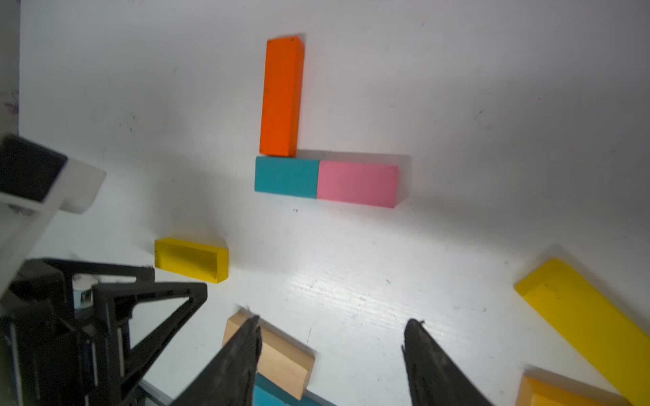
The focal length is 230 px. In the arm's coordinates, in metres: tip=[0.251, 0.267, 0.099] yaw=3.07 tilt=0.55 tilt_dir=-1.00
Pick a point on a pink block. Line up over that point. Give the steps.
Pink block: pixel (357, 182)
Spot straight below the gripper: (363, 269)
Offset right in the picture ≈ -0.001 m
Offset up in the picture ≈ 0.062 m
Picture right, in the arm's axes = (cos(yaw), sin(yaw)) = (cos(3.07), sin(3.07)) = (-0.997, 0.072)
Picture up, in the arm's axes = (-sin(yaw), cos(yaw)) = (-0.072, -0.997)
Move = offset right × picture right + offset up × picture up = -0.001 × (-0.997, 0.072) + 0.062 × (-0.072, -0.997) = (-0.003, -0.062) m
Target = tip + move = (0.251, 0.267) + (-0.003, -0.062) = (0.248, 0.205) m
Length of the move = √((-0.003)² + (-0.062)²) = 0.062 m
Lined up to begin with (within 0.02 m)? 0.062 ≥ 0.02, so no
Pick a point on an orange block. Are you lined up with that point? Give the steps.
Orange block: pixel (281, 96)
Spot straight below the gripper: (363, 269)
Offset right in the picture ≈ -0.062 m
Offset up in the picture ≈ 0.125 m
Picture right, in the arm's axes = (cos(yaw), sin(yaw)) = (cos(3.07), sin(3.07)) = (-0.997, 0.072)
Picture up, in the arm's axes = (-sin(yaw), cos(yaw)) = (-0.072, -0.997)
Move = offset right × picture right + offset up × picture up = -0.062 × (-0.997, 0.072) + 0.125 × (-0.072, -0.997) = (0.053, -0.129) m
Target = tip + move = (0.251, 0.267) + (0.053, -0.129) = (0.304, 0.138) m
Length of the move = √(0.053² + (-0.129)²) = 0.139 m
Lined up (within 0.02 m)? 0.139 ≥ 0.02, so no
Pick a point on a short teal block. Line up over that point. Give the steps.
Short teal block: pixel (287, 176)
Spot straight below the gripper: (363, 269)
Offset right in the picture ≈ -0.057 m
Offset up in the picture ≈ 0.067 m
Picture right, in the arm's axes = (cos(yaw), sin(yaw)) = (cos(3.07), sin(3.07)) = (-0.997, 0.072)
Picture up, in the arm's axes = (-sin(yaw), cos(yaw)) = (-0.072, -0.997)
Move = offset right × picture right + offset up × picture up = -0.057 × (-0.997, 0.072) + 0.067 × (-0.072, -0.997) = (0.052, -0.071) m
Target = tip + move = (0.251, 0.267) + (0.052, -0.071) = (0.303, 0.196) m
Length of the move = √(0.052² + (-0.071)²) = 0.088 m
Lined up to begin with (within 0.02 m)? 0.088 ≥ 0.02, so no
